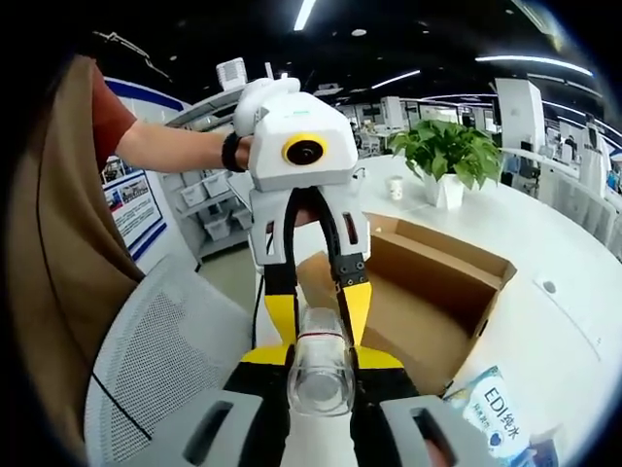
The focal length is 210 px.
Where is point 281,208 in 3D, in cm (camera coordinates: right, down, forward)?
(-3.0, -3.3, 15.3)

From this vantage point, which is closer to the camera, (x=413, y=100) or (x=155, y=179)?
(x=155, y=179)

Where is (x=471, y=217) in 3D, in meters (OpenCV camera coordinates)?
(0.479, -0.107, 0.518)

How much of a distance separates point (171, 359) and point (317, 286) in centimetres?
24.1

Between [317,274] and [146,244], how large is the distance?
1.829 metres

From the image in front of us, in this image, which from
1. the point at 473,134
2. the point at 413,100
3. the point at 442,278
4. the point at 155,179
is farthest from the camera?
the point at 413,100

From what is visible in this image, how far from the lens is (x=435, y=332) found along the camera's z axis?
267mm

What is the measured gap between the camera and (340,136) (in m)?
0.109

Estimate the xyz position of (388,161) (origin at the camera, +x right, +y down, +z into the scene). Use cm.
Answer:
(50.9, -67.7, 139.3)

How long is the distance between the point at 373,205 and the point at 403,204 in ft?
0.369

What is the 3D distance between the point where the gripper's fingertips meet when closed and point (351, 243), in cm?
6.6

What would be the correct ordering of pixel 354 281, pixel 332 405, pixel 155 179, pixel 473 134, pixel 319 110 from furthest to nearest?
pixel 155 179 → pixel 473 134 → pixel 354 281 → pixel 319 110 → pixel 332 405

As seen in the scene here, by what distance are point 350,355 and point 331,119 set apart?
0.430ft

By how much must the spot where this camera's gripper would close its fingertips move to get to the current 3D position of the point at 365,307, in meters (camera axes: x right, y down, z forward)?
(0.021, -0.015, 0.012)

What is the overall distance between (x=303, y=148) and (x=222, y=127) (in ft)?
13.191

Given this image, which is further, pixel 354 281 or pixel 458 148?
pixel 458 148

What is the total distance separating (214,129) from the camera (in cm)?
287.9

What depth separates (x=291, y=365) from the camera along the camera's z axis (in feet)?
0.273

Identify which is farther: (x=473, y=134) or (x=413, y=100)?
(x=413, y=100)

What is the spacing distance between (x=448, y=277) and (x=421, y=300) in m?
0.076

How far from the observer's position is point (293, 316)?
0.437ft

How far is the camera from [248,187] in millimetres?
1056

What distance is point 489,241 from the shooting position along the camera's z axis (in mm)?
406

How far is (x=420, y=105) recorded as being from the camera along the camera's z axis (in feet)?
14.432

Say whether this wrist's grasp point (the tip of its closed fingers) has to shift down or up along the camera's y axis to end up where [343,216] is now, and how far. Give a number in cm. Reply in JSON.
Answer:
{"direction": "up", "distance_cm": 8.2}

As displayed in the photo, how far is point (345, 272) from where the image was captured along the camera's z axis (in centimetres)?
14.3

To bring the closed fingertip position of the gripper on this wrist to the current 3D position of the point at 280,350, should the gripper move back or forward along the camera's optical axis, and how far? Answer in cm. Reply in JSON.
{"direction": "back", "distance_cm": 3.6}
